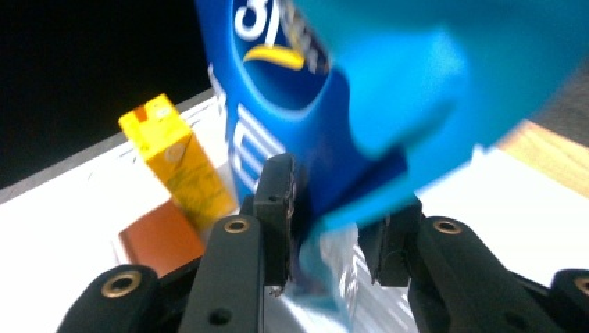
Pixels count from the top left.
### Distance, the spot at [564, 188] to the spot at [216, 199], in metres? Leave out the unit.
0.311

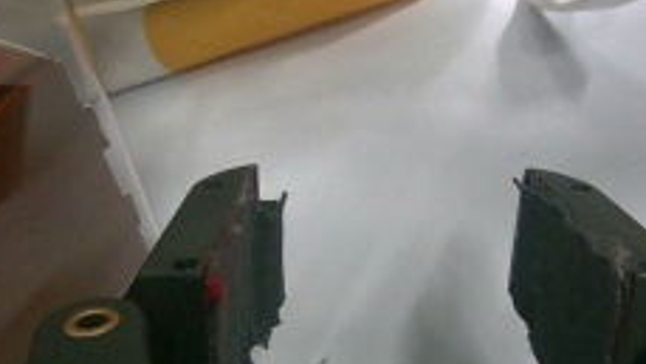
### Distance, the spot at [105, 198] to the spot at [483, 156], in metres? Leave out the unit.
0.095

